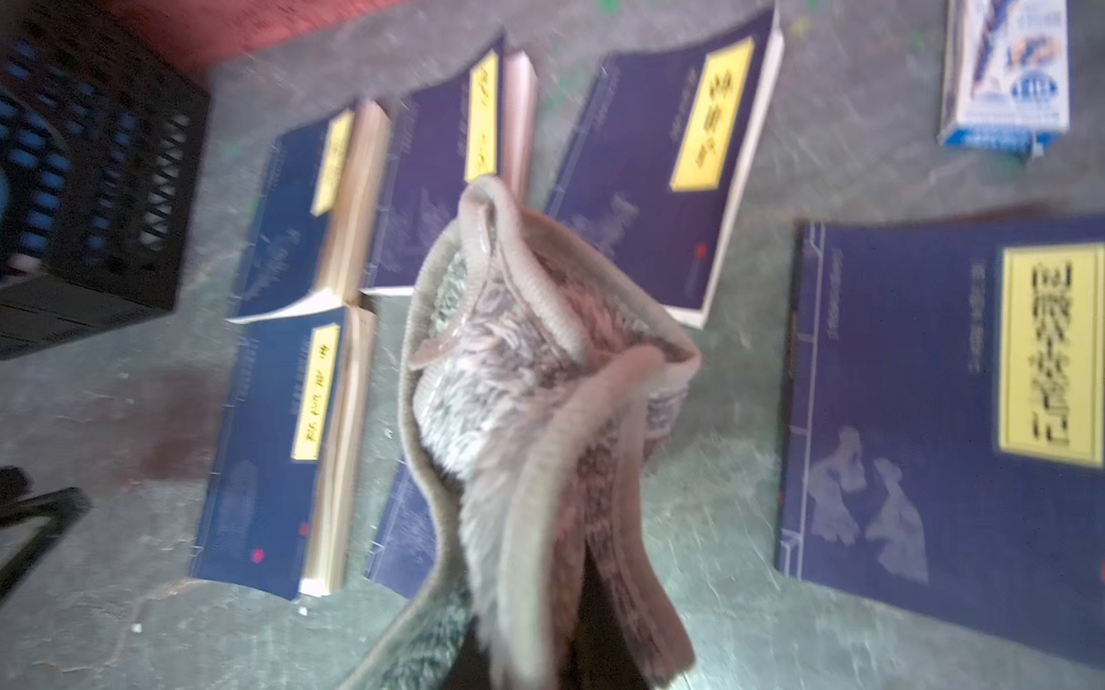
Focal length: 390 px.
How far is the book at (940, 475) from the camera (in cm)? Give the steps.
True span ~ 18.8 cm
Edges: (940, 223), (940, 618)
Apparent span = 618 - 223 = 395 px
Depth = focal length * true span / apparent span = 390 * 18.8 / 395 = 18.6 cm
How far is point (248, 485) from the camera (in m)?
0.30
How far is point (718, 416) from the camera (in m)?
0.23
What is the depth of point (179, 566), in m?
0.31
